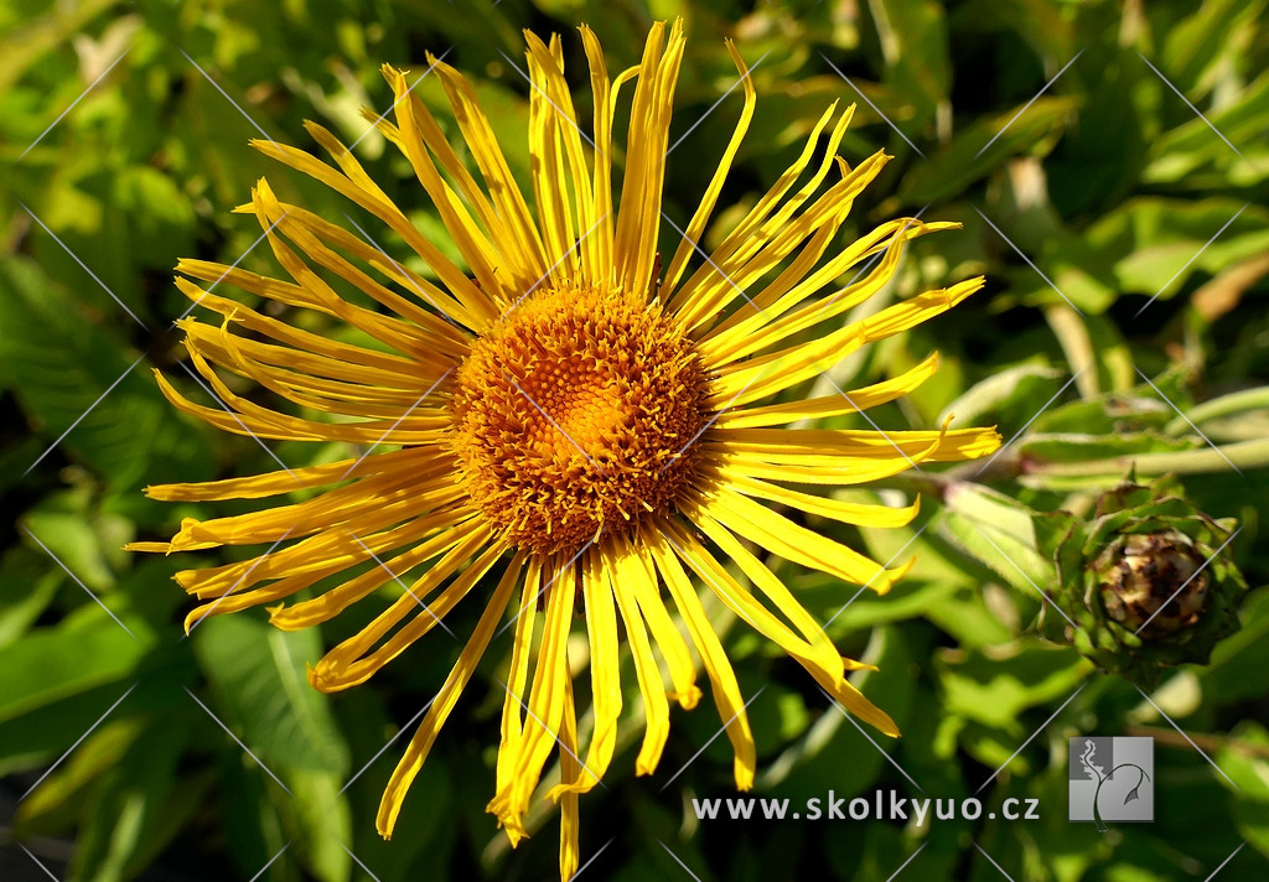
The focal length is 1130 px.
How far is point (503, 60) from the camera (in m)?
0.143
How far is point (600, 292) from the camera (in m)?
0.122
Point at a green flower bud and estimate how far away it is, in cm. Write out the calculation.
Position in the image: (1141, 581)
Endpoints: (1037, 530), (1237, 624)
Span in pixels = sqrt((1237 - 1037)**2 + (624 - 530)**2) = 221 px
Real span ~ 2.0 cm
Distance = focal length * real span / span in pixels = 1130 * 2.0 / 221 = 10.2 cm
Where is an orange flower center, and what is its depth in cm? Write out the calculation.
Position in the image: (578, 418)
Endpoints: (496, 522), (658, 309)
Span in pixels = sqrt((658 - 496)**2 + (522 - 309)**2) = 268 px
Real span ~ 2.8 cm
Distance = focal length * real span / span in pixels = 1130 * 2.8 / 268 = 11.8 cm
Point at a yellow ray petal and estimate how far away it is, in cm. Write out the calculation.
Position in the image: (300, 477)
Endpoints: (150, 498), (446, 457)
Span in pixels = sqrt((446 - 150)**2 + (498 - 457)**2) = 299 px
Real span ~ 3.0 cm
Distance = focal length * real span / span in pixels = 1130 * 3.0 / 299 = 11.3 cm
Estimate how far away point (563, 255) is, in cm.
12.2
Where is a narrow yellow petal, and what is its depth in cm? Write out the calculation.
Position in the image: (445, 699)
Endpoints: (379, 834), (522, 553)
Span in pixels = sqrt((522 - 379)**2 + (834 - 553)**2) = 315 px
Real span ~ 3.1 cm
Distance = focal length * real span / span in pixels = 1130 * 3.1 / 315 = 11.1 cm
